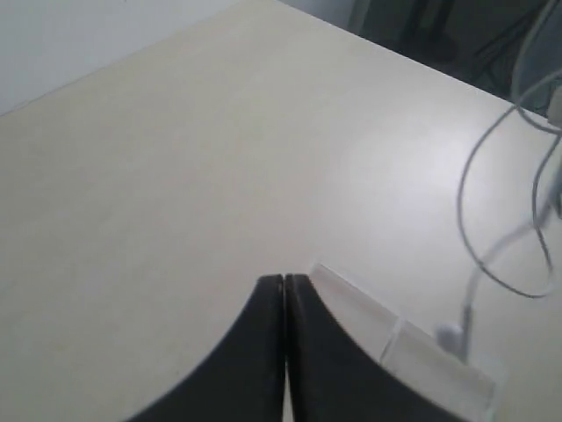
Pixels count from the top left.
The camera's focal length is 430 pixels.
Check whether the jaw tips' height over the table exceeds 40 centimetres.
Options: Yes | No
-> No
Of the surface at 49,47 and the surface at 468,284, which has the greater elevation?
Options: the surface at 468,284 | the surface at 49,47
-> the surface at 49,47
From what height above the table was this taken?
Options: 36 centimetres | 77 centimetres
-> 36 centimetres
